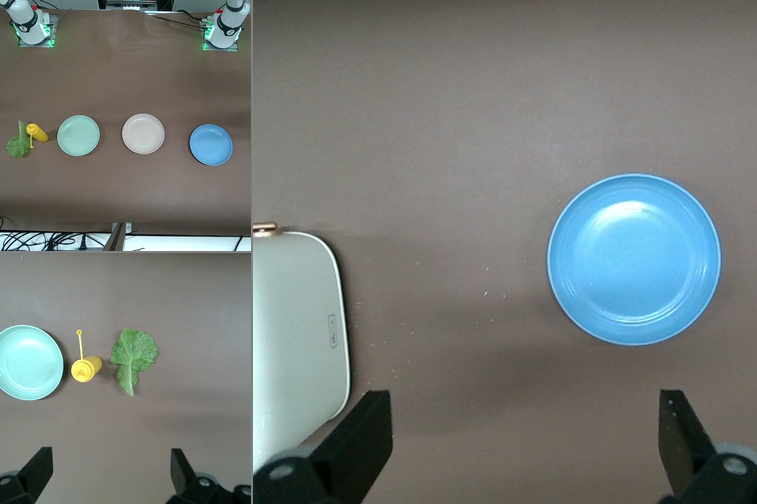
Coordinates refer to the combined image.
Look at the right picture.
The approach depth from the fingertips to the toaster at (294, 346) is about 270 mm.
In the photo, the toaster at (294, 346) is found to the left of the gripper.
